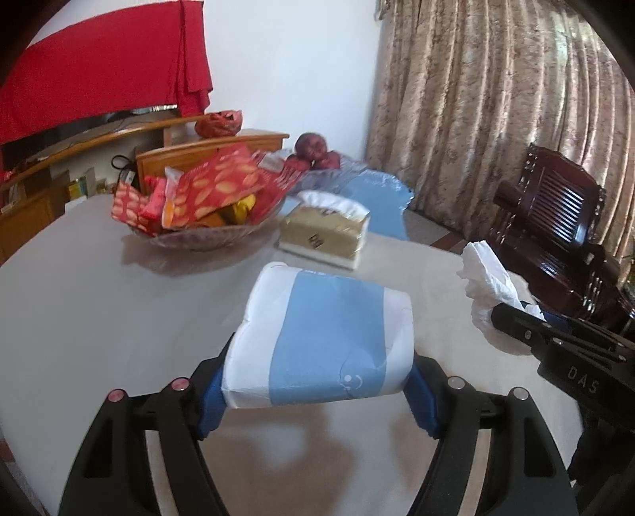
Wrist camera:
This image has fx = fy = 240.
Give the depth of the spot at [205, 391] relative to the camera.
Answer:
The spot at [205, 391] sits about 7.0 centimeters away.
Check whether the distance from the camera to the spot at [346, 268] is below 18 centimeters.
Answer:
No.
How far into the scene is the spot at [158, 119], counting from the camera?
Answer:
I'd say 81.5 centimeters.
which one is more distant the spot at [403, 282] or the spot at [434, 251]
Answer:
The spot at [434, 251] is more distant.
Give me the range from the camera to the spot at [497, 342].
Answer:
Depth: 14.8 centimeters.
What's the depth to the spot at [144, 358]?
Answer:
It's roughly 18.7 centimeters from the lens.
